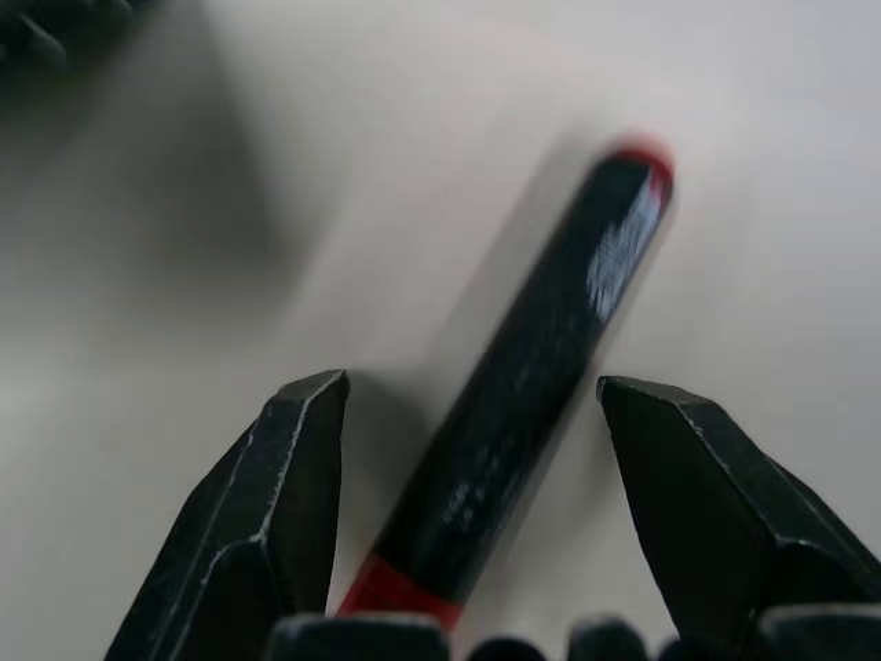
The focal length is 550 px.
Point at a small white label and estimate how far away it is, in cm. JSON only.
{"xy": [622, 244], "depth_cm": 10.9}
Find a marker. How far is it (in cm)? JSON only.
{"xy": [423, 565], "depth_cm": 8.8}
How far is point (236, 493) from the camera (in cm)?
6.3
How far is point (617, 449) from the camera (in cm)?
10.3
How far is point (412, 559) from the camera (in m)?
0.09
